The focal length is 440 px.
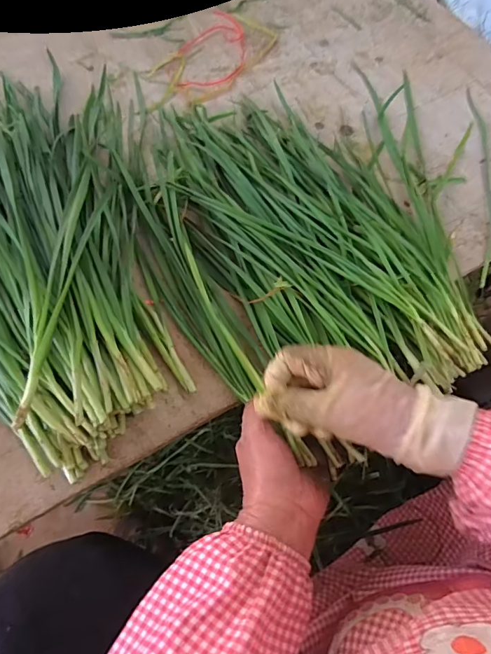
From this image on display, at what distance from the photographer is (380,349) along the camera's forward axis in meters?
0.38

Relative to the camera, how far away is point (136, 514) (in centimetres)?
69.0

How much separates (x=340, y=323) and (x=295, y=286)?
0.171 feet

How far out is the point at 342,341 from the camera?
383 millimetres

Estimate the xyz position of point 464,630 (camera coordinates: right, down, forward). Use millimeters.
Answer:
(102, 141, 203)

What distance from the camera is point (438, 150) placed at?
19.69 inches

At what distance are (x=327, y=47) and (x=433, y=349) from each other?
0.44 m

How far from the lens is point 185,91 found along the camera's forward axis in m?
0.54

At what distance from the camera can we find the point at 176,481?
0.68 meters

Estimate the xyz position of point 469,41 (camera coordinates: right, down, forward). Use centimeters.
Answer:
(29.3, -37.3, 56.9)

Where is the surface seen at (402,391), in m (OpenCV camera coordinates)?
(0.105, 0.043, 0.291)

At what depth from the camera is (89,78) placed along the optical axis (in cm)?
54.9

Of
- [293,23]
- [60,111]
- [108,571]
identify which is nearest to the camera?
[108,571]

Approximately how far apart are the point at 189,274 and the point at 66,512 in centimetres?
50.1

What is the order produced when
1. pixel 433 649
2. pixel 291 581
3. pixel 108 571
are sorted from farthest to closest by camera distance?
pixel 108 571 > pixel 291 581 > pixel 433 649

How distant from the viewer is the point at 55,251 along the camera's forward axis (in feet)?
1.22

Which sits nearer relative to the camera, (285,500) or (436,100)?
(285,500)

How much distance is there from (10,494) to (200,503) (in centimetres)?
32.4

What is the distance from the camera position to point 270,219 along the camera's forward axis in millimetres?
433

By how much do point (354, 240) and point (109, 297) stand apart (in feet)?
0.76

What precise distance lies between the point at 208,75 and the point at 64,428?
1.512 ft

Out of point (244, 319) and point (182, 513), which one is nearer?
point (244, 319)

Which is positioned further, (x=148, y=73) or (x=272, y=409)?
(x=148, y=73)
